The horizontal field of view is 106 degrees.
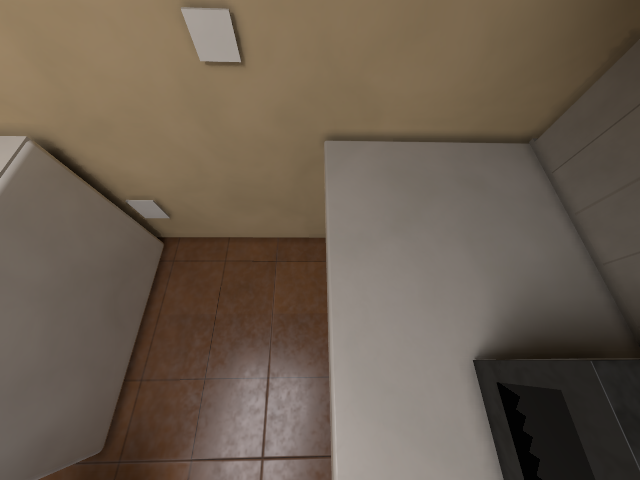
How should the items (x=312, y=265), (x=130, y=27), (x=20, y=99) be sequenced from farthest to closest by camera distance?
(x=312, y=265), (x=20, y=99), (x=130, y=27)

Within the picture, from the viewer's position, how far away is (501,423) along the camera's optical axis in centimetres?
53.6

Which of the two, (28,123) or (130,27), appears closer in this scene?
(130,27)

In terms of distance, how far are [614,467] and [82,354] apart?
170.2 cm

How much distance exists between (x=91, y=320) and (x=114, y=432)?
0.64m

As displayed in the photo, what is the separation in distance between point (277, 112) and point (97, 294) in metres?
1.23

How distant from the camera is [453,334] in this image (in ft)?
2.17

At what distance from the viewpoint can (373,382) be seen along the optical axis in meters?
0.60

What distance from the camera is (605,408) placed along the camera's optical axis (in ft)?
1.14

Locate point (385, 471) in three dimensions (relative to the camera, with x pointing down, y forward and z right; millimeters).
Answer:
(505, 531, 143)

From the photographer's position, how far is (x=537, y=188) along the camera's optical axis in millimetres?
893

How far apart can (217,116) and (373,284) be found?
0.82 metres

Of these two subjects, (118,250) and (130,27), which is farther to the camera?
(118,250)

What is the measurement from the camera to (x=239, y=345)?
1481 millimetres

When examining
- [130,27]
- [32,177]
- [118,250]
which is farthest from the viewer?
[118,250]

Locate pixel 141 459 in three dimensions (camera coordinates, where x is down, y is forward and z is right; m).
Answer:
(1.112, 1.235, -0.905)

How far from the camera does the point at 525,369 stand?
476 millimetres

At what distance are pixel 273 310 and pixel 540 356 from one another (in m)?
1.29

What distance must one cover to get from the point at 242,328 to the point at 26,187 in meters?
1.14

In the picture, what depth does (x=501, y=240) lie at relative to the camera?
2.602 ft

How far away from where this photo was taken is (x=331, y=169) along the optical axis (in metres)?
0.91

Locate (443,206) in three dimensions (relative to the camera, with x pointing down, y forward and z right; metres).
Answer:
(-0.116, 0.846, 0.429)

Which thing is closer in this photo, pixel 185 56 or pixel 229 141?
pixel 185 56
